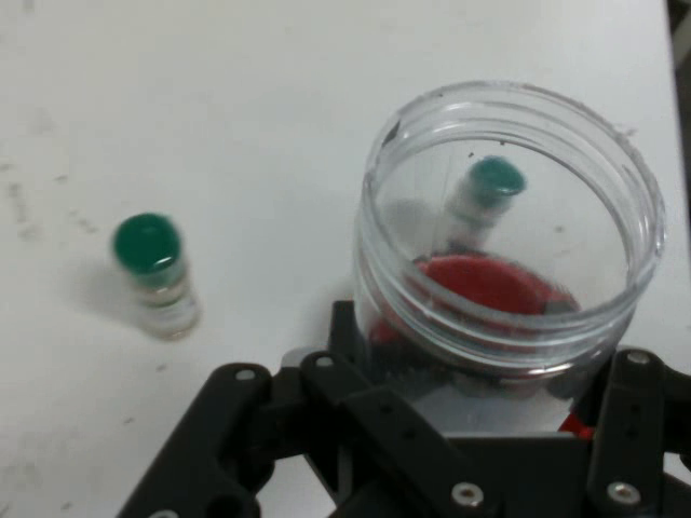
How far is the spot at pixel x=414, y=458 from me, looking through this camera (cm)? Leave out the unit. 10.3
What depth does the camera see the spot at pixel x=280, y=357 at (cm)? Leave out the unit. 43.9
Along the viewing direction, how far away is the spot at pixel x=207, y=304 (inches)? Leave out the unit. 17.7
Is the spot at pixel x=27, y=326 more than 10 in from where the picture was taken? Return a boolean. True
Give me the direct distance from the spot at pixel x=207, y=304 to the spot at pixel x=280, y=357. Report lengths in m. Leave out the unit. 0.063
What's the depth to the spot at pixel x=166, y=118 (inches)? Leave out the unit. 20.3
